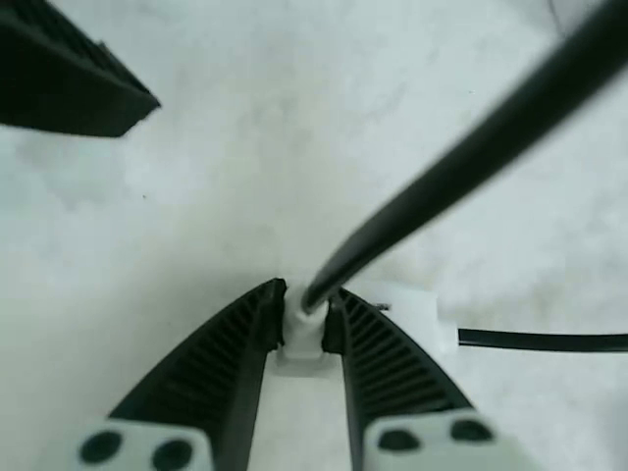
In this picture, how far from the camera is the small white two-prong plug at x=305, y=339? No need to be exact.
13 centimeters
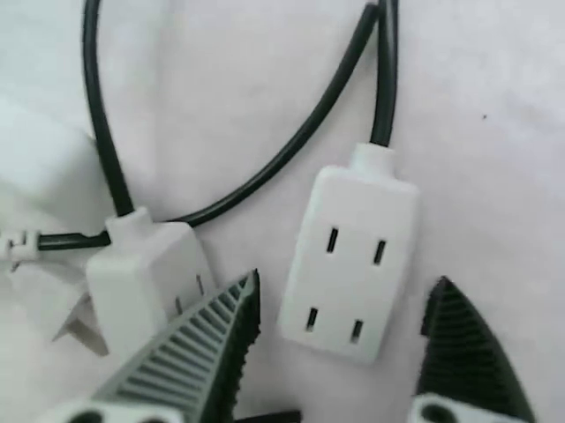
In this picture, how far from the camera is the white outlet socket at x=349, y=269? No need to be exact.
10 centimeters
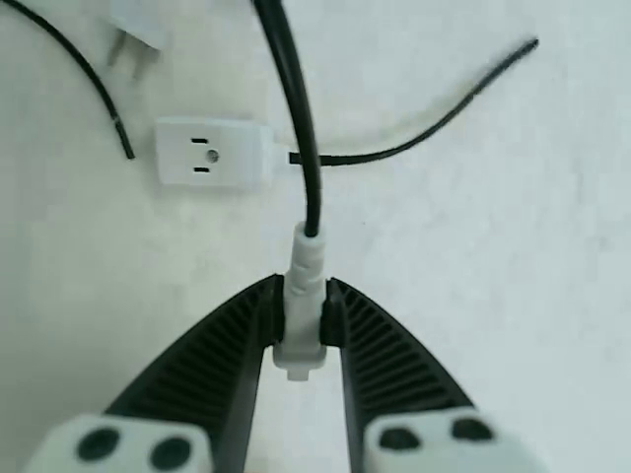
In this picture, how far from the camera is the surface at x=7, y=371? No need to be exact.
22 centimeters
